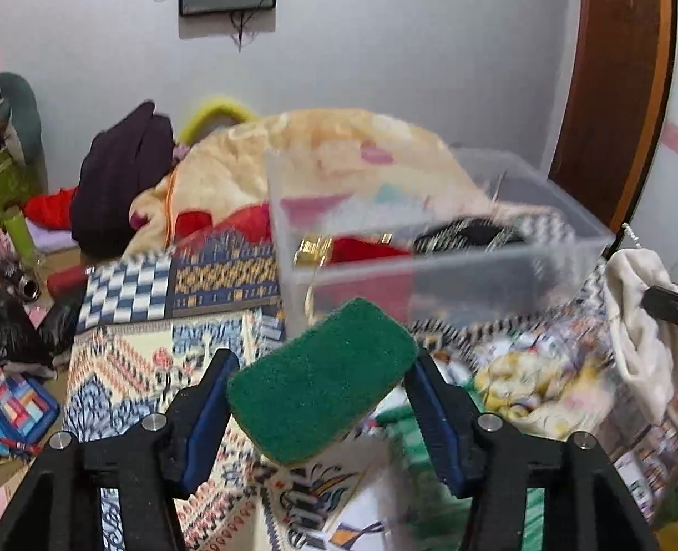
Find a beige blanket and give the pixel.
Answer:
(323, 150)

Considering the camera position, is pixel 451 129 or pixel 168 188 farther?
pixel 451 129

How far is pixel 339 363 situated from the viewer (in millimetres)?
106

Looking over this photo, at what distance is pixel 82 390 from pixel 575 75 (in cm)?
263.7

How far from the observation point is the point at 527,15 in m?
1.343

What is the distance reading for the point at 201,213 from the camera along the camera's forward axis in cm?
58.0

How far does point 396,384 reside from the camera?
105 millimetres

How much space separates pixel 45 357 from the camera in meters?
0.422

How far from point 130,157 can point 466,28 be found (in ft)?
5.604

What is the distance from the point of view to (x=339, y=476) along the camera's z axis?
0.511 ft

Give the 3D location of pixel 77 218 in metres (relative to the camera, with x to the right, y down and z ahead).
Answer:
(-0.597, -0.127, 0.604)

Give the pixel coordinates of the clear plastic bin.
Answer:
[436, 261]

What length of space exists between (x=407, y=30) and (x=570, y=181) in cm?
148.2

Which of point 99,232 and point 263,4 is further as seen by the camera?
point 263,4

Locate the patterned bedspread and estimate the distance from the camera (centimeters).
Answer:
(140, 366), 19.5 centimeters

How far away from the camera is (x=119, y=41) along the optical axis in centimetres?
96.3

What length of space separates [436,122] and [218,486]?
75.17 inches

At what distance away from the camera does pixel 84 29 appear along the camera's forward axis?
2.782 ft

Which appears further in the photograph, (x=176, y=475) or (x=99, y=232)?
(x=99, y=232)

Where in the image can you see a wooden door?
[617,77]

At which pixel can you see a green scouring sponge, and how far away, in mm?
(323, 388), 100 mm

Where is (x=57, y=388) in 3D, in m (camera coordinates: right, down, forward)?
(-0.487, 0.202, 0.420)
